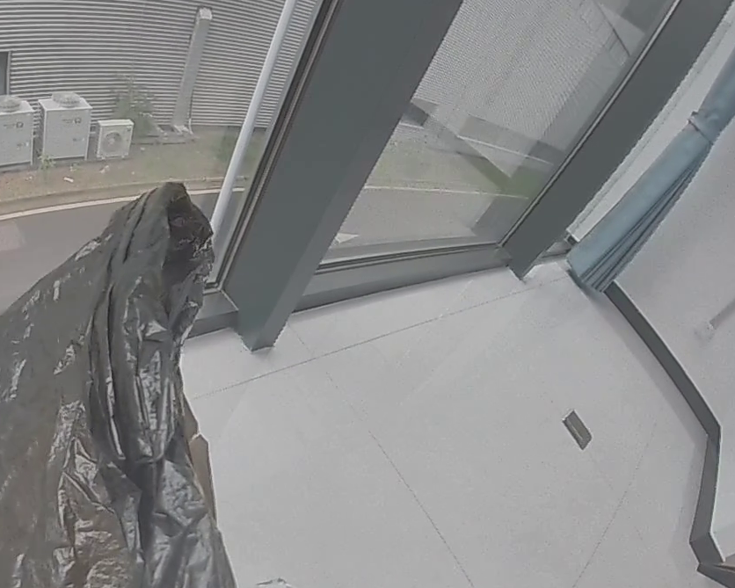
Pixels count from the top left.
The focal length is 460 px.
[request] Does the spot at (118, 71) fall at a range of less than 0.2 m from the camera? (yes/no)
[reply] no
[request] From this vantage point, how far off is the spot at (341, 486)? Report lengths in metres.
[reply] about 0.812 m
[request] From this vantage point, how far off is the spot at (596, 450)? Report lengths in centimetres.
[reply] about 146.7 cm
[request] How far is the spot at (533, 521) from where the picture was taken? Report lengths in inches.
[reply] about 41.6 in
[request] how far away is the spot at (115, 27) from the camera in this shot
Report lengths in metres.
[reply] about 0.470 m
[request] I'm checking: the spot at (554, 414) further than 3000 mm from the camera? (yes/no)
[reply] no
